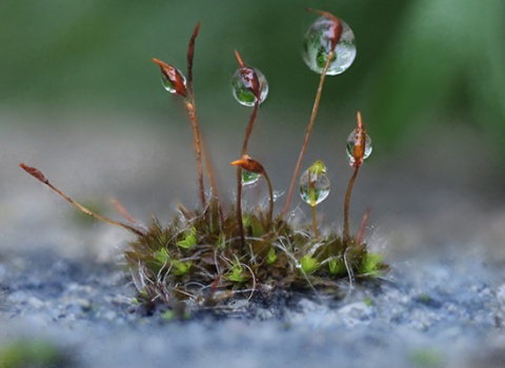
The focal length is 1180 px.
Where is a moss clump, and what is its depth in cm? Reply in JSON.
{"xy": [244, 237], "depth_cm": 6.8}
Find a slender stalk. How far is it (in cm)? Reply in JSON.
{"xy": [197, 131], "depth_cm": 6.9}
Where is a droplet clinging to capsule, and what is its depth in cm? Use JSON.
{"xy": [325, 43], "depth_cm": 6.6}
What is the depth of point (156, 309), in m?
0.07
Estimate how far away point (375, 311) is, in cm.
6.7
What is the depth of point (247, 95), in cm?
6.7
